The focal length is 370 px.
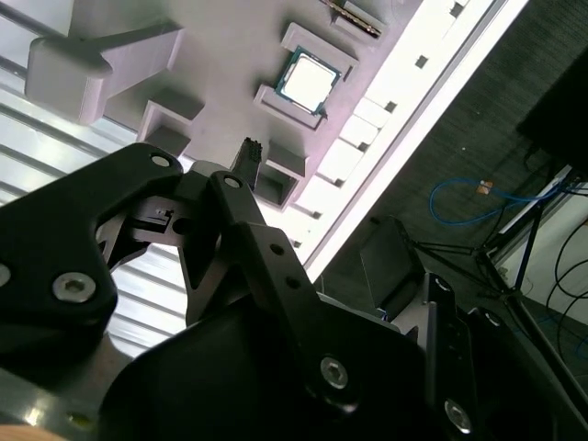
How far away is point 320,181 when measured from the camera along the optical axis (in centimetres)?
33.6

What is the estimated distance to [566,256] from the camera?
1.25 metres

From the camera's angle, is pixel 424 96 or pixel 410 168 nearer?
pixel 424 96

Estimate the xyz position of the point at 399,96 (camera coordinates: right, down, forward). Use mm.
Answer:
(86, -98, 294)

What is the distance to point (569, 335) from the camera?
147.2 centimetres

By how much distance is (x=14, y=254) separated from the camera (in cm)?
6.2

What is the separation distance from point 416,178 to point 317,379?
1.28 m

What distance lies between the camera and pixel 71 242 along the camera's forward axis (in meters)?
0.07

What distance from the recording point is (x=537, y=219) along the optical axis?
1.12 m

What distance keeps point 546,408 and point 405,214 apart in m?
1.30

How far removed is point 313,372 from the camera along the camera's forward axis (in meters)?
0.06

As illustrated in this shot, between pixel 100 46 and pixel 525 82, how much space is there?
4.085ft

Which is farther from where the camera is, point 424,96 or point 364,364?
point 424,96

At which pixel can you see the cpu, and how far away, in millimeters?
(306, 81), 269 millimeters

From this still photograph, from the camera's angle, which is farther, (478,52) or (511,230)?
(511,230)

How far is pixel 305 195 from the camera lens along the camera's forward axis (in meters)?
0.34

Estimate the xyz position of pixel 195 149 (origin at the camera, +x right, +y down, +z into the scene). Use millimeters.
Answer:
(-85, -59, 315)

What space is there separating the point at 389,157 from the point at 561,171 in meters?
0.93
